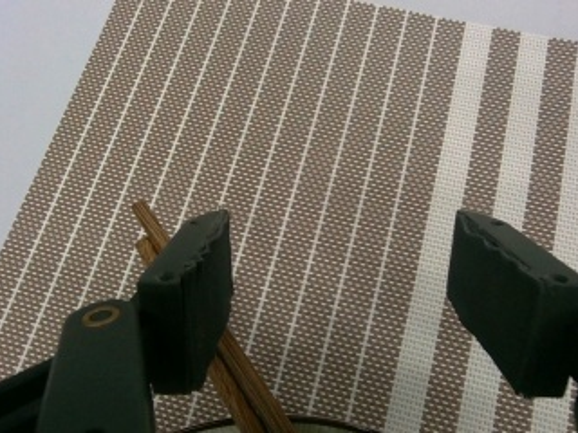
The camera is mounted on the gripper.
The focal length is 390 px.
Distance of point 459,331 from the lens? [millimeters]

132 mm, roughly.

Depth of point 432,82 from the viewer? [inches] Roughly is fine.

6 in or so.

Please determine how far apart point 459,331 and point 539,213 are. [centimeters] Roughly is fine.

It comes to 5 cm.

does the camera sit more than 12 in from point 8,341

No.

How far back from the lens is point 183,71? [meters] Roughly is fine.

About 0.17 m.

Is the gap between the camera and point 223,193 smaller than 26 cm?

Yes.

